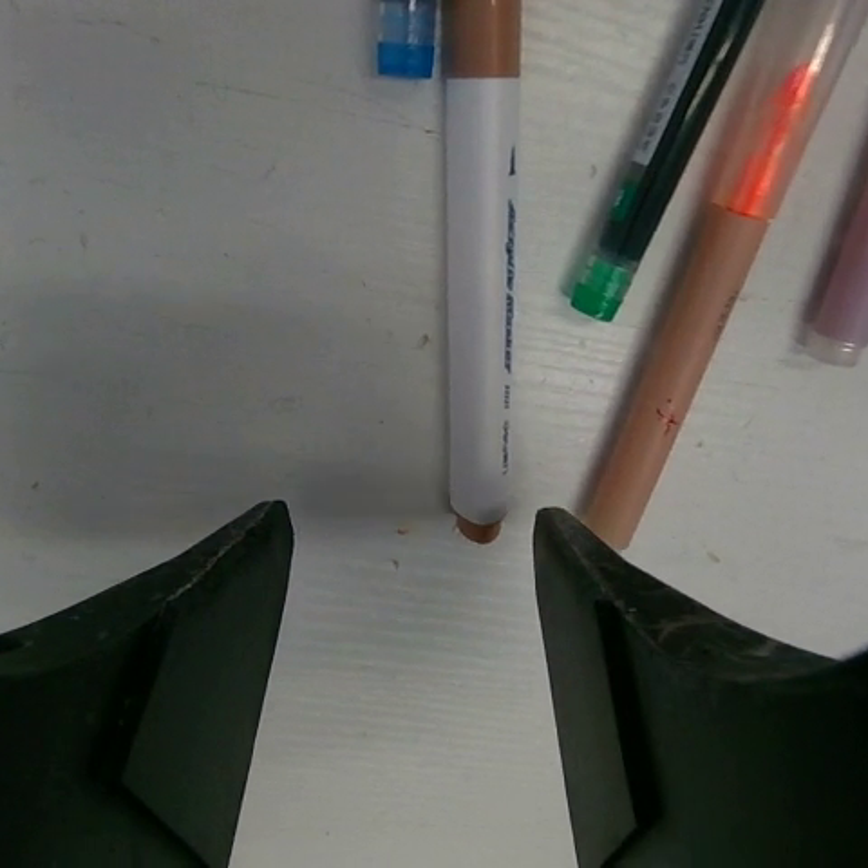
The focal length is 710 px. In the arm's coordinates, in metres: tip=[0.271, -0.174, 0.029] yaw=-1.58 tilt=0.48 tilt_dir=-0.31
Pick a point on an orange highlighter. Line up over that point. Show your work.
Orange highlighter: at (803, 40)
Spot straight below the gripper: (403, 494)
Offset right in the picture ≈ 0.071 m
Offset up in the picture ≈ 0.091 m
Picture right, in the arm's axes = (cos(yaw), sin(yaw)) = (cos(-1.58), sin(-1.58)) = (-0.009, -1.000)
Picture up, in the arm's axes = (-sin(yaw), cos(yaw)) = (1.000, -0.009)
Move = offset right × picture right + offset up × picture up = 0.071 × (-0.009, -1.000) + 0.091 × (1.000, -0.009) = (0.090, -0.072) m
New position = tip + move = (0.271, -0.174) + (0.090, -0.072) = (0.361, -0.246) m
Distance to move = √(0.090² + (-0.072)²) = 0.115 m
Lined up before moving (within 0.02 m)? 0.115 ≥ 0.02, so no
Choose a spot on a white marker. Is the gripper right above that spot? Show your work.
White marker: at (481, 28)
Spot straight below the gripper: (403, 494)
Offset right in the picture ≈ 0.013 m
Offset up in the picture ≈ 0.091 m
Picture right, in the arm's axes = (cos(yaw), sin(yaw)) = (cos(-1.58), sin(-1.58)) = (-0.009, -1.000)
Picture up, in the arm's axes = (-sin(yaw), cos(yaw)) = (1.000, -0.009)
Move = offset right × picture right + offset up × picture up = 0.013 × (-0.009, -1.000) + 0.091 × (1.000, -0.009) = (0.091, -0.014) m
New position = tip + move = (0.271, -0.174) + (0.091, -0.014) = (0.362, -0.188) m
Distance to move = √(0.091² + (-0.014)²) = 0.092 m
Lined up (within 0.02 m)? 0.092 ≥ 0.02, so no
